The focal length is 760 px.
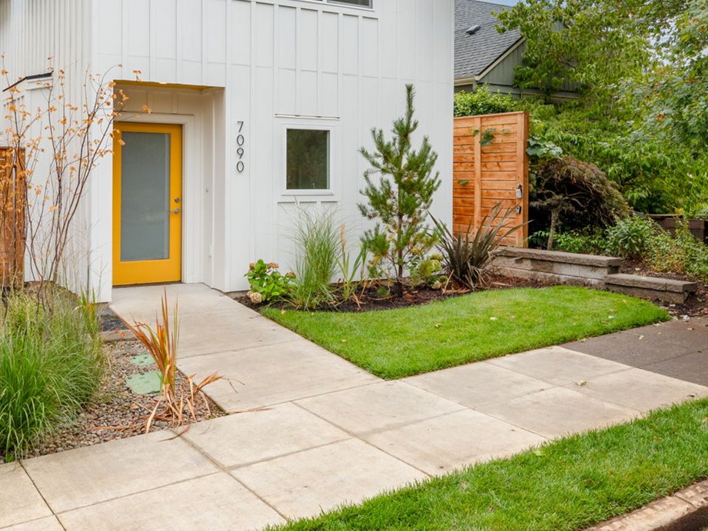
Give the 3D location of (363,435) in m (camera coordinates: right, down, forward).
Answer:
(0.07, 1.10, 5.16)

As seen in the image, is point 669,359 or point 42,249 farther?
point 42,249

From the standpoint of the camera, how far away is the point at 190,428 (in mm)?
5289

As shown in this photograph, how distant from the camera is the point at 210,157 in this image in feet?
32.3

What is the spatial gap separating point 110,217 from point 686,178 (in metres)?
9.51

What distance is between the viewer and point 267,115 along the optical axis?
9.55m

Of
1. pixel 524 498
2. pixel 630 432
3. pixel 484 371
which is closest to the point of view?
pixel 524 498

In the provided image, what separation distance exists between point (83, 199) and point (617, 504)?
6.95 metres

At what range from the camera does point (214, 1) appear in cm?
904

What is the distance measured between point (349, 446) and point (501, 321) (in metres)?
3.66

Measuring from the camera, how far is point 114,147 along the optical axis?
9.09 metres

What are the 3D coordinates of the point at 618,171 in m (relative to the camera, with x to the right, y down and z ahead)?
(4.40, -1.58, 12.36)

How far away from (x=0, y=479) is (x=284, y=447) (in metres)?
1.64

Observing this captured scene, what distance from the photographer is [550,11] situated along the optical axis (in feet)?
51.8

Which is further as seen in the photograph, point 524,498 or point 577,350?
point 577,350

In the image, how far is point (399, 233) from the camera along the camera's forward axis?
396 inches

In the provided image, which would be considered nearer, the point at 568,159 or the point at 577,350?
the point at 577,350

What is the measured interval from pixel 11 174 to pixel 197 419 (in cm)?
494

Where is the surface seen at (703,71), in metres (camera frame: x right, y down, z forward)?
(3.71, -2.07, 7.76)

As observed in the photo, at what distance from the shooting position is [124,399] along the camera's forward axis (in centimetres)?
583

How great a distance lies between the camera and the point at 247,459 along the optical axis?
4.76 m

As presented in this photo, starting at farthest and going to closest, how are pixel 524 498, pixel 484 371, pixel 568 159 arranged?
pixel 568 159 > pixel 484 371 > pixel 524 498

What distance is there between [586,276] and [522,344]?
136 inches
